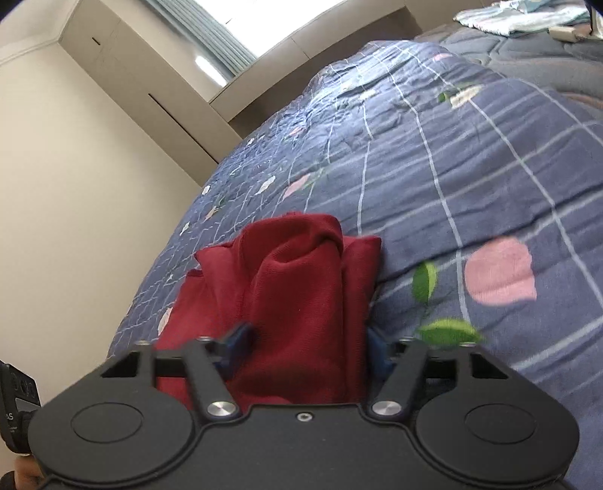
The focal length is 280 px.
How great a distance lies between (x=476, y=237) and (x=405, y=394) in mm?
119

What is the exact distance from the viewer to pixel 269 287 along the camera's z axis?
0.469ft

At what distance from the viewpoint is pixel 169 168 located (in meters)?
1.818

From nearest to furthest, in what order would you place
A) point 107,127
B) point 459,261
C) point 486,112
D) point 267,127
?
point 459,261
point 486,112
point 267,127
point 107,127

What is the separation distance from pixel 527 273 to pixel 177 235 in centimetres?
83.1

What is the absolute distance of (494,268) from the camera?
123 millimetres

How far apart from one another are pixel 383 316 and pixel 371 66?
0.725 metres

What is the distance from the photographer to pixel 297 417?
0.179 ft

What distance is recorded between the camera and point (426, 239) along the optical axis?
16.7 centimetres

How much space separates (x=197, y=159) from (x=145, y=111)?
57.4 centimetres

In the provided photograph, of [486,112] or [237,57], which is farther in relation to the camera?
[237,57]

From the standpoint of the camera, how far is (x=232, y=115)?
1.638 metres

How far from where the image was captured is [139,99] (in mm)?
1514

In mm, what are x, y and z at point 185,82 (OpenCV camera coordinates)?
(-795, -1157, 1449)

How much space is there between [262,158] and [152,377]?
2.329ft

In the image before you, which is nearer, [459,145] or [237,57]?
[459,145]

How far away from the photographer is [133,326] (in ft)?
1.663

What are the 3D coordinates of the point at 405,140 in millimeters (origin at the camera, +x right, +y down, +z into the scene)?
(104, -125, 265)

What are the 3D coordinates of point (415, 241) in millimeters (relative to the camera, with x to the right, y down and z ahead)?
(70, -11, 171)

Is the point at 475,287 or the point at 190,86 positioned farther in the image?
the point at 190,86

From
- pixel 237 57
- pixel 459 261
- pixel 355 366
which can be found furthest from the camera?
pixel 237 57

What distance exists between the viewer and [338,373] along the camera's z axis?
0.118m

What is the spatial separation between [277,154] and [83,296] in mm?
1222
